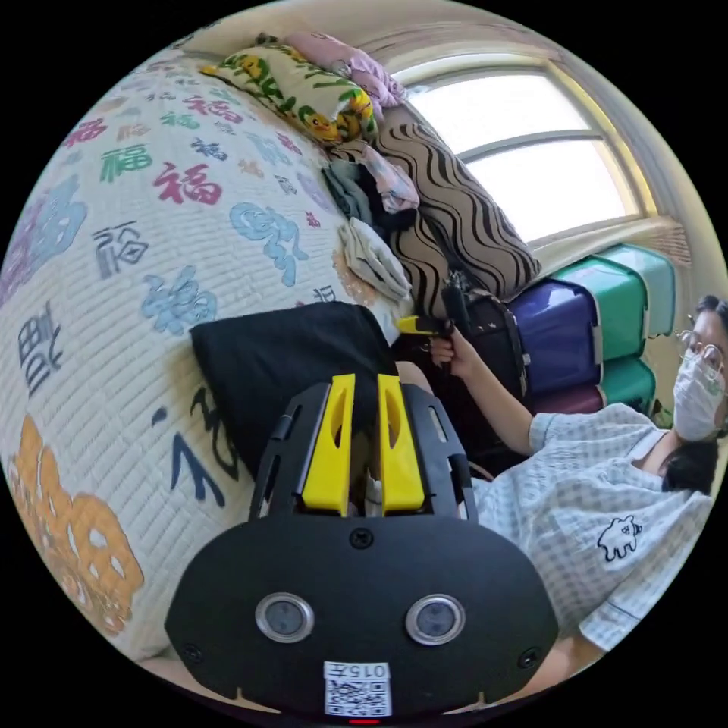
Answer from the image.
**I need to know if the spot at pixel [425, 447] is closer than 6 cm to the camera.**
No.

**depth of the spot at pixel [246, 320]
Answer in centimetres. Roughly is fine.**
19

**How far apart, point to point, are the spot at pixel [390, 472] and the spot at pixel [379, 276] in centimetres? Roughly is fine.**
57

**Which one is deeper in the image, the spot at pixel [390, 472] or the spot at pixel [379, 276]?**
spot at pixel [379, 276]

**Which one's nearer, the spot at pixel [411, 220] or the spot at pixel [500, 311]?**
spot at pixel [500, 311]

**Find the distance between the spot at pixel [425, 273] and the camera. Answer in centimetres. Roughly is fine.**
88

